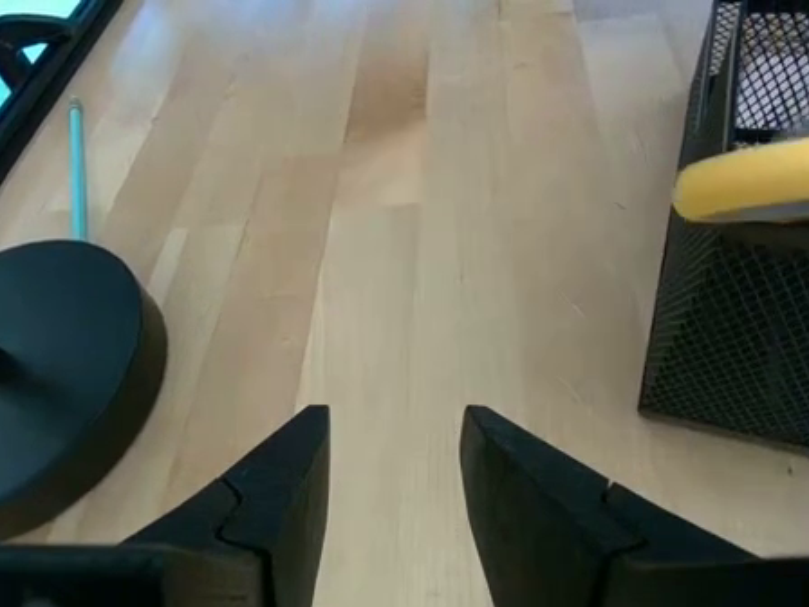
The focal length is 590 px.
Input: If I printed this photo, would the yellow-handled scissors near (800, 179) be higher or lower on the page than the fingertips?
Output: In the photo, the yellow-handled scissors near (800, 179) appears higher than the fingertips.
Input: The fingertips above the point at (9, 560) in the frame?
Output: Yes.
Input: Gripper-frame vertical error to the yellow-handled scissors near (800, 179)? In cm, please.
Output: Go 4.2cm up.
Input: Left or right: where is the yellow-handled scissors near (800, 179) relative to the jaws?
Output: Right.
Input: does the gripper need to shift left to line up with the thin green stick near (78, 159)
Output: Yes.
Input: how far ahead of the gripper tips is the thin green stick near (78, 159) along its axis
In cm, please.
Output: I'd say 31.0cm.
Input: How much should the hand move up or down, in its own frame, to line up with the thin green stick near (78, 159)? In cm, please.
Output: Go 3.0cm up.
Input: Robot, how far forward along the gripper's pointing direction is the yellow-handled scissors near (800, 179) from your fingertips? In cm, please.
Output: 4.5cm.
